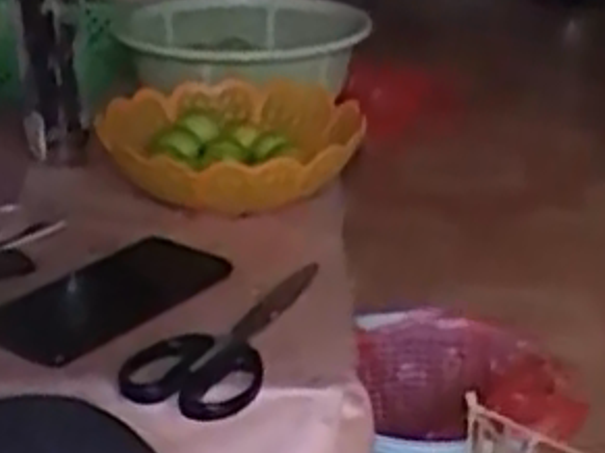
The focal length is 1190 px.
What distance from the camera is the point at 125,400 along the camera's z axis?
64.4cm

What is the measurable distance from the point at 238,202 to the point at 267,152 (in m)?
0.06

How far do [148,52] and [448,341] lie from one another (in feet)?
1.32

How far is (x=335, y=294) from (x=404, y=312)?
435mm

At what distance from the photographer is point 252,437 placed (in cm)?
64.8

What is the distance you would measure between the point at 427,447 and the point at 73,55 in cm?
42.9

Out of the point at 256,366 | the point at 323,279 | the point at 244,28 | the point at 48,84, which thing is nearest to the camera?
the point at 256,366

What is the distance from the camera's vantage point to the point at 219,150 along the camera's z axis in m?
0.91

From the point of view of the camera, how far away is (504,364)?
44.47 inches

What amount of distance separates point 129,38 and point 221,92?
0.15 metres

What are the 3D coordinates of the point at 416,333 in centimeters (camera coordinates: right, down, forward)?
(11.3, 10.6, 118.0)

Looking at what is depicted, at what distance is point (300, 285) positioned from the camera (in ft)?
2.56

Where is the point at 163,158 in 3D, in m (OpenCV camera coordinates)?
(-0.097, -0.047, 0.830)

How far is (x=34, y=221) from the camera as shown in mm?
828

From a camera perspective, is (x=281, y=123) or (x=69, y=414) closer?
(x=69, y=414)

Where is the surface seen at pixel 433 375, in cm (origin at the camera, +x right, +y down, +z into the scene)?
(13.1, 14.9, 119.8)

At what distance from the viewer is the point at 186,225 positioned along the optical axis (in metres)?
0.85

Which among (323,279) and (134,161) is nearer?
(323,279)

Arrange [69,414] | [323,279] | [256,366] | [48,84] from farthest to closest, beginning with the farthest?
[48,84], [323,279], [256,366], [69,414]

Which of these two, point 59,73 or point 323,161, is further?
point 59,73

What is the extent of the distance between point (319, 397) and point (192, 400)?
74mm

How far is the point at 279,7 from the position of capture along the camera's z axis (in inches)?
45.46

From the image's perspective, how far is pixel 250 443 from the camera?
64.9 cm
